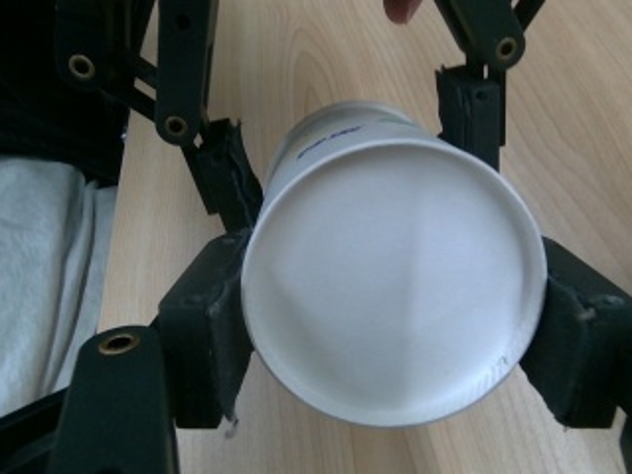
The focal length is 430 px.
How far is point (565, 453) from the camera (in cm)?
15.4
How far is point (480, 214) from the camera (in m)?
0.07
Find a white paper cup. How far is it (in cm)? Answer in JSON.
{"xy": [394, 271], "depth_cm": 7.3}
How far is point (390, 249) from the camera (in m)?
0.07
